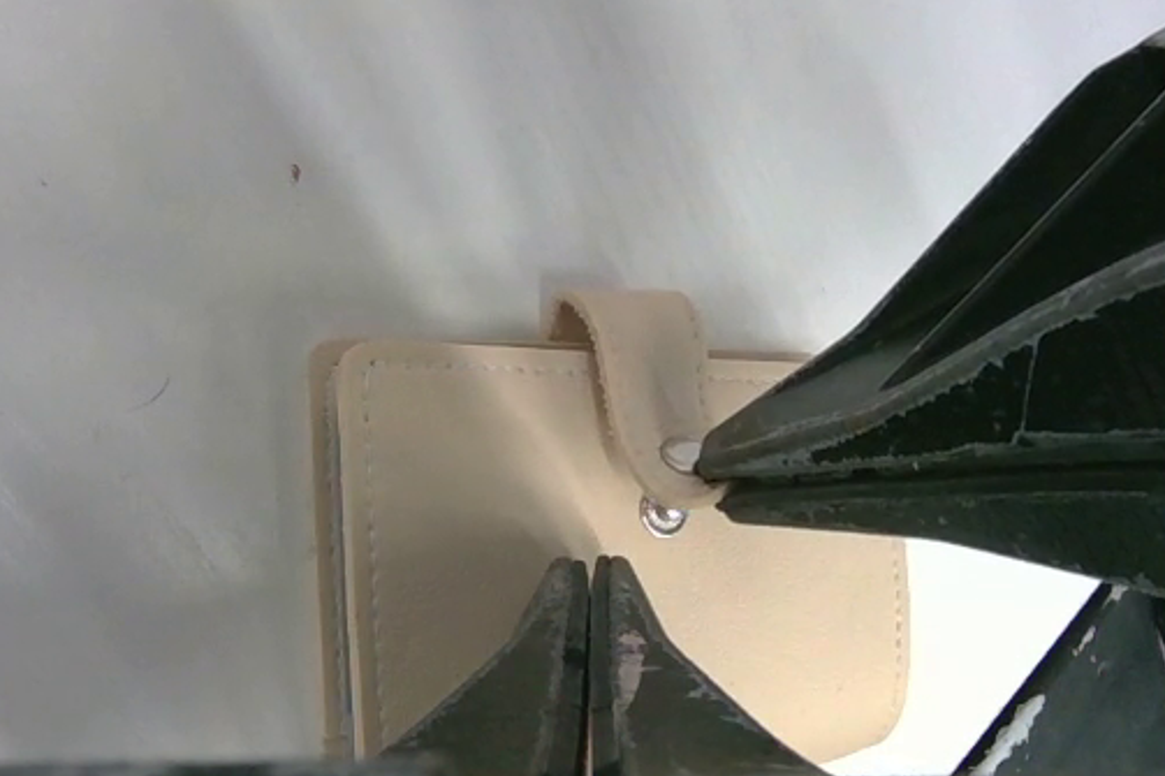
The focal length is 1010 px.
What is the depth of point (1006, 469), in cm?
10.6
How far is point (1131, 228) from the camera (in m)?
0.111
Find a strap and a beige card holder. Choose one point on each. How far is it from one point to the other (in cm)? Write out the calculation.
Strap: at (640, 332), depth ≈ 16.4 cm
Beige card holder: at (489, 443), depth ≈ 15.0 cm
Difference across the image ≈ 2.9 cm
Depth difference = 16.4 - 15.0 = 1.4 cm
Straight-line distance = sqrt(difference across the image^2 + depth difference^2) = sqrt(2.9^2 + 1.4^2) = 3.2 cm
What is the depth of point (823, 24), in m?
0.208
